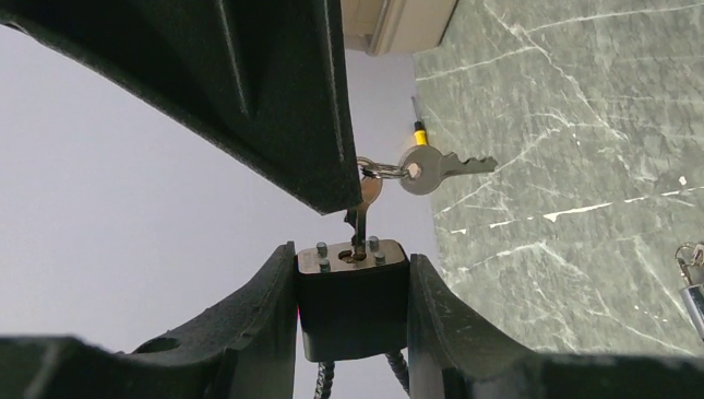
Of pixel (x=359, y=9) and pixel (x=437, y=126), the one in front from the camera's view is pixel (x=359, y=9).
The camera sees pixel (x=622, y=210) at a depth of 0.435 meters.
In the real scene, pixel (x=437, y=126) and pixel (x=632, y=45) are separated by 0.374 meters, point to point.
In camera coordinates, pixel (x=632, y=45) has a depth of 0.414 meters.
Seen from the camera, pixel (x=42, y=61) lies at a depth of 0.659 meters.
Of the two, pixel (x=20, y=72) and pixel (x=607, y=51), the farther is pixel (x=20, y=72).
